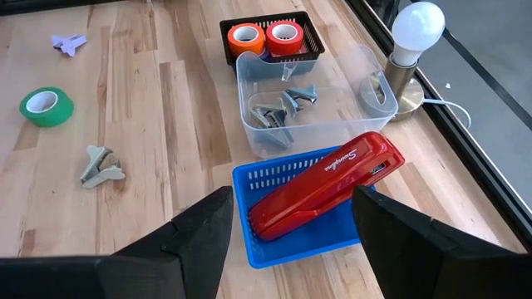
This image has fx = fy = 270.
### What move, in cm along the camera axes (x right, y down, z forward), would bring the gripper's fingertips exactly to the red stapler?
(7.6, -1.1, 13.4)

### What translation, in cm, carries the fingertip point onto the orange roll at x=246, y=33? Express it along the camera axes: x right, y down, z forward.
(-5.5, -21.6, 35.4)

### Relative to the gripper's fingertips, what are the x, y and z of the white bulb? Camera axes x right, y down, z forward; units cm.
(16.6, -16.6, 21.4)

